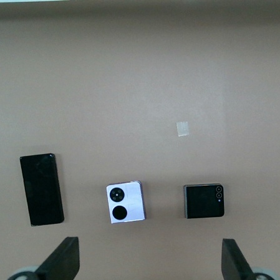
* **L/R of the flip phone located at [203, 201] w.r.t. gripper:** Right
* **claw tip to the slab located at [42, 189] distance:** 44.6 cm
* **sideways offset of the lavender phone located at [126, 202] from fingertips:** 7.7 cm left
